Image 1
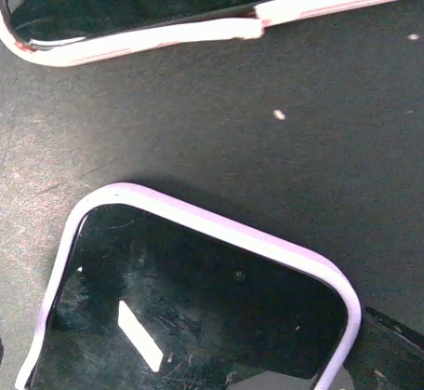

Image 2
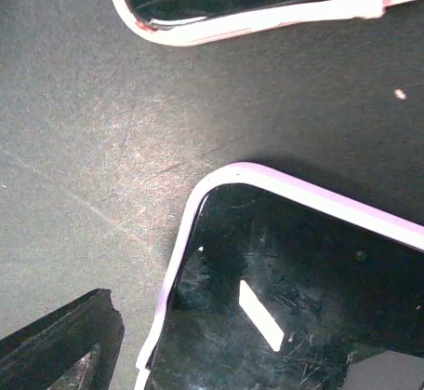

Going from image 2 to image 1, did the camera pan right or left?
Right.
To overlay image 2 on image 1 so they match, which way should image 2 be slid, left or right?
Left.
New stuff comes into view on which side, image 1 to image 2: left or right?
Left.
